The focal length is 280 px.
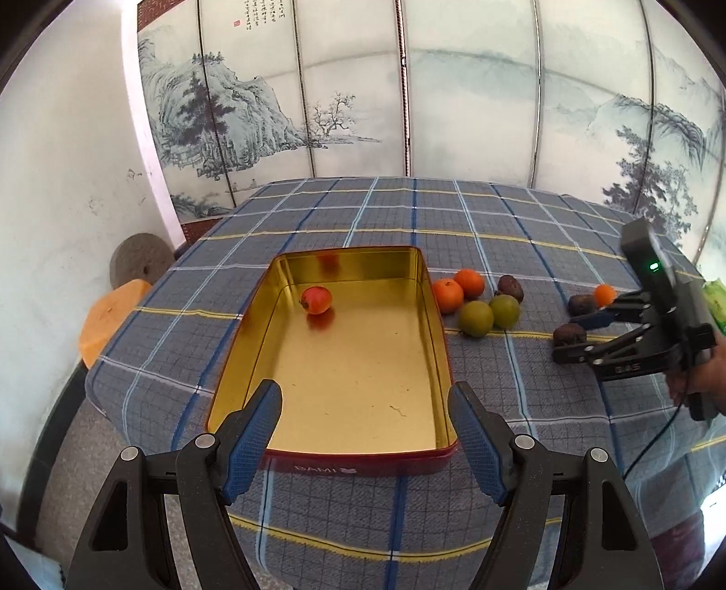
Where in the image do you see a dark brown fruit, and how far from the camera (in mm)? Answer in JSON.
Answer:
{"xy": [569, 333], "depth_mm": 231}

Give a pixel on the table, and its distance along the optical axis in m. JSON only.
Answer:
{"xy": [407, 218], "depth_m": 0.500}

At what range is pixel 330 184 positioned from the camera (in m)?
0.70

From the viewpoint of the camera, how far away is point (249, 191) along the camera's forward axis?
1.34 metres

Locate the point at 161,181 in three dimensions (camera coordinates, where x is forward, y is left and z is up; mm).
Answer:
(1310, 1238, 715)

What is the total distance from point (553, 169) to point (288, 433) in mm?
1172

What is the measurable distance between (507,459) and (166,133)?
183.4cm

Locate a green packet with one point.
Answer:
(718, 306)

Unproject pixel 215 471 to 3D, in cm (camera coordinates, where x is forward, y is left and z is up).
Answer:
(6.2, 4.3, -5.0)

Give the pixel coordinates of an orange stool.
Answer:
[112, 319]

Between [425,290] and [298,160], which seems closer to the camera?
[425,290]

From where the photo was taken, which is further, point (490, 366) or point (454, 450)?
point (490, 366)

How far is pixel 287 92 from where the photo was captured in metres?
1.00

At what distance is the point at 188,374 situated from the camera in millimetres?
258

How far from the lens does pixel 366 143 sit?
1018 mm

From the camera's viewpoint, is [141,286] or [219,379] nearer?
[219,379]

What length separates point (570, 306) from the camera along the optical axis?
0.28m

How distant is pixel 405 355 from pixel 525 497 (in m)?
0.22

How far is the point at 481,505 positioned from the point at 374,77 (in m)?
1.16

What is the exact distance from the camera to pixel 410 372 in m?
0.25

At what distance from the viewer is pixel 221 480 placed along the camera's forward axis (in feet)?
0.19
